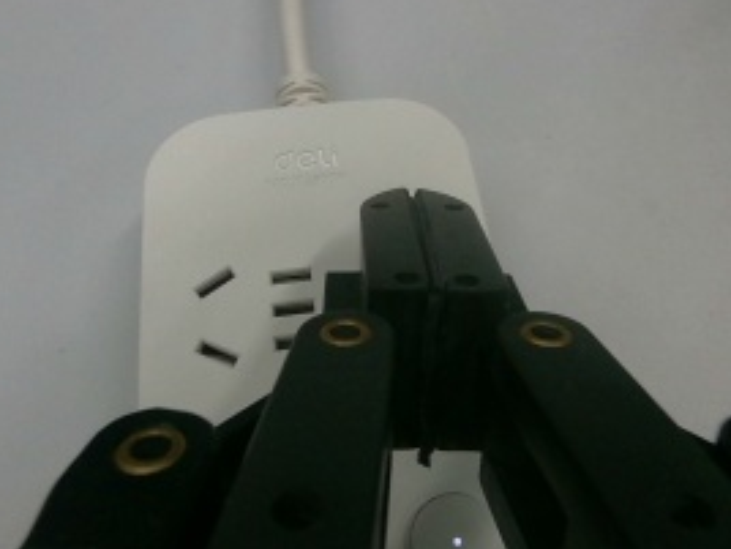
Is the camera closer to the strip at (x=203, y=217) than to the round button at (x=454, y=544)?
nope
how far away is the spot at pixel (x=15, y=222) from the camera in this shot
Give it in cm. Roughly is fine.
15 centimeters or so.
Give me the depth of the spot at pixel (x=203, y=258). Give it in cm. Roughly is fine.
Roughly 12 centimeters.
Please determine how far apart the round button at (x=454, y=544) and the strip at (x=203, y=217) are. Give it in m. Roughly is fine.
About 0.08 meters.
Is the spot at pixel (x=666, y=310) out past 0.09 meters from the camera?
yep
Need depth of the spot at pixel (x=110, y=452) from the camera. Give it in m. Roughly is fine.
Around 0.06 meters.
